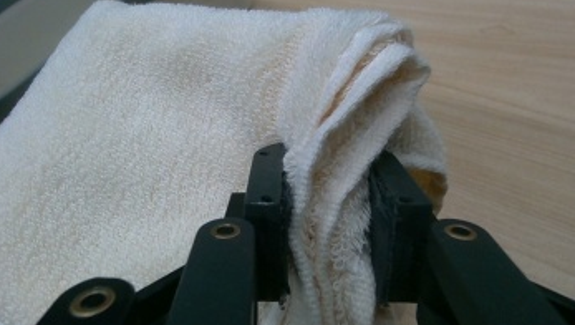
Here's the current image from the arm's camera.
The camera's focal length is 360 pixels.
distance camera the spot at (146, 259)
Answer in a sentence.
In camera coordinates, the spot at (146, 259) has a depth of 10.9 centimeters.
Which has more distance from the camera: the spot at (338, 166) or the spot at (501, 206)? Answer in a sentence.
Between the spot at (501, 206) and the spot at (338, 166), the object deeper in the scene is the spot at (501, 206).
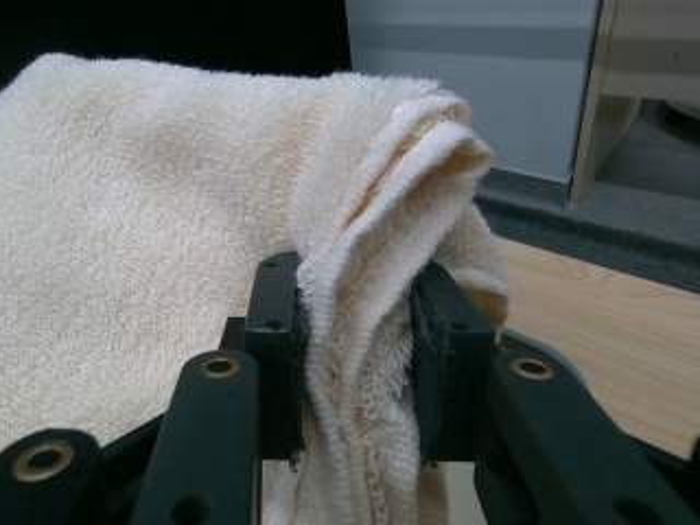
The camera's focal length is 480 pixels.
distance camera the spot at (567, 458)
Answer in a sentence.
In camera coordinates, the spot at (567, 458) has a depth of 5.5 centimeters.
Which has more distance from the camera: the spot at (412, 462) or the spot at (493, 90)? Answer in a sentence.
Between the spot at (493, 90) and the spot at (412, 462), the object deeper in the scene is the spot at (493, 90).
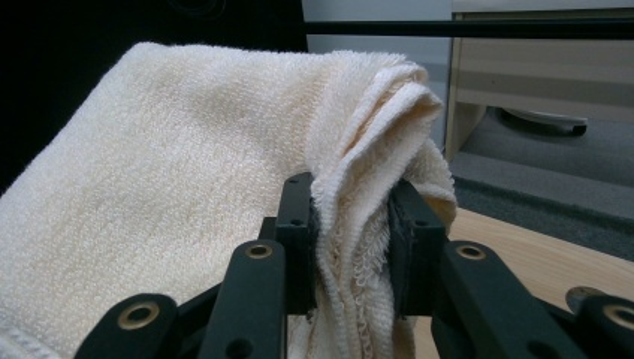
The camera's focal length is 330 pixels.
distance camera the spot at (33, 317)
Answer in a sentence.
In camera coordinates, the spot at (33, 317) has a depth of 10.3 centimeters.
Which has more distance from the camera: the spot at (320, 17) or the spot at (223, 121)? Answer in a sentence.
Between the spot at (223, 121) and the spot at (320, 17), the object deeper in the scene is the spot at (320, 17).
